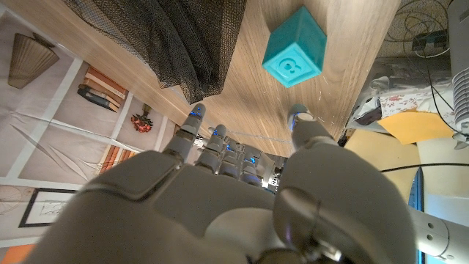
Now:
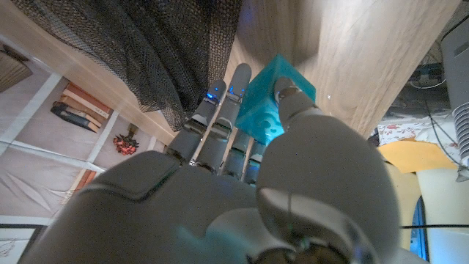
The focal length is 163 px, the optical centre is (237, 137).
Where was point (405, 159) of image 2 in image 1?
[406, 130]
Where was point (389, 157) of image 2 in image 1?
[390, 129]
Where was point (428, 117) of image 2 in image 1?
[430, 87]
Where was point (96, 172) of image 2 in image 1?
[119, 148]
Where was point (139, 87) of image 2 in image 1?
[158, 65]
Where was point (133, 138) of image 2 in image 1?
[148, 117]
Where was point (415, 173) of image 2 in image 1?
[415, 144]
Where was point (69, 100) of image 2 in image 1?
[91, 82]
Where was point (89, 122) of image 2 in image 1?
[110, 103]
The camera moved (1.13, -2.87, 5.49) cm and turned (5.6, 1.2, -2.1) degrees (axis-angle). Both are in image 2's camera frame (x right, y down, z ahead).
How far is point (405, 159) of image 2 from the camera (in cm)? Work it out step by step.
Same point in image 1: (406, 130)
Lens distortion: small
Without the rotation = (406, 130) rotated by (-5.6, -1.2, 2.1) degrees = (399, 152)
Disparity in y = 152 - 159 = -7 px, too small to triangulate
Depth: about 125.0 cm
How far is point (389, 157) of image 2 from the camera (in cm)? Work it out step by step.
Same point in image 1: (390, 129)
Lens distortion: small
Without the rotation = (390, 129) rotated by (-5.6, -1.2, 2.1) degrees = (384, 150)
Disparity in y = 150 - 157 = -7 px, too small to triangulate
Depth: about 129.0 cm
